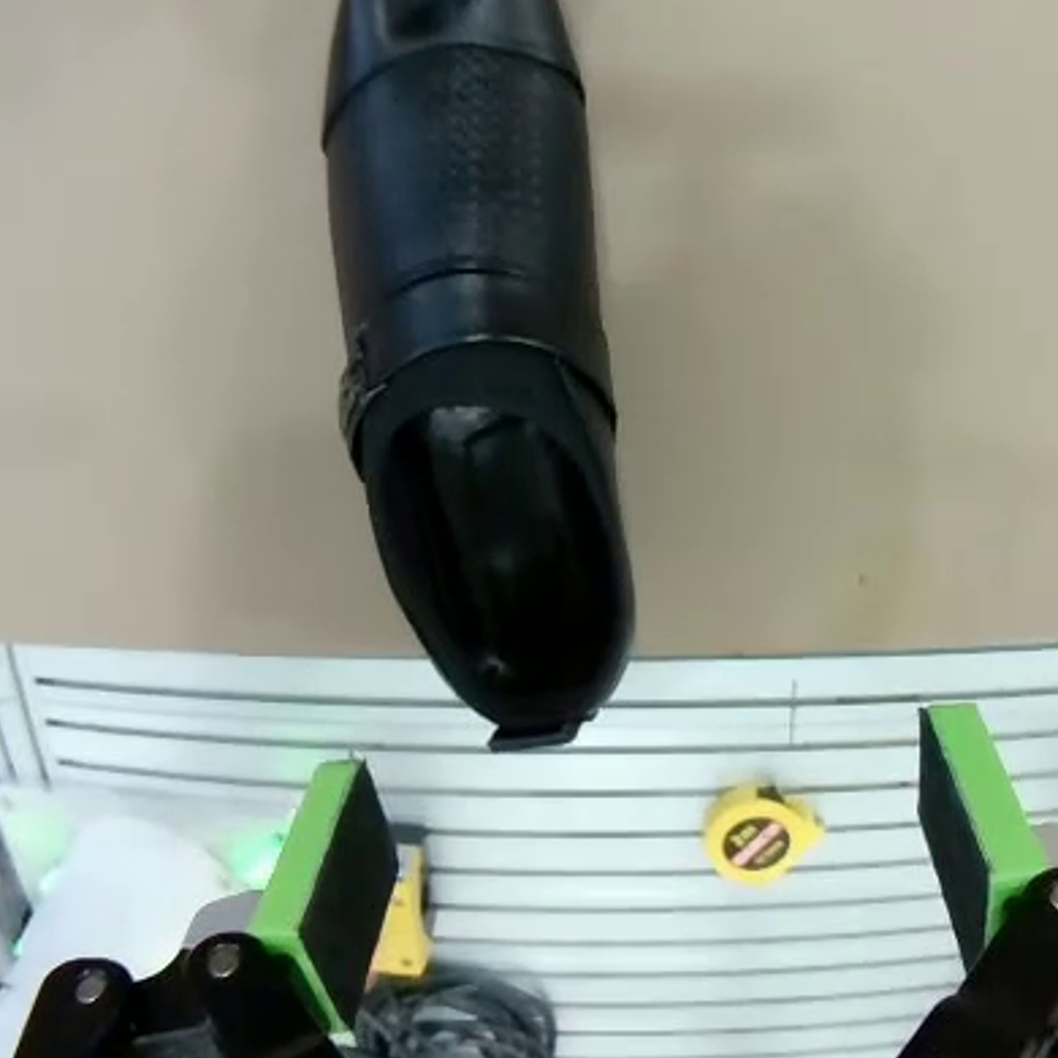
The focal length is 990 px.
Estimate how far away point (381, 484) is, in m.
0.257
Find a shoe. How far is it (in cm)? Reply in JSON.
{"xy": [476, 392], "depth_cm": 24.3}
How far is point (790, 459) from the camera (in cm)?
35.3
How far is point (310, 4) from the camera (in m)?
0.301
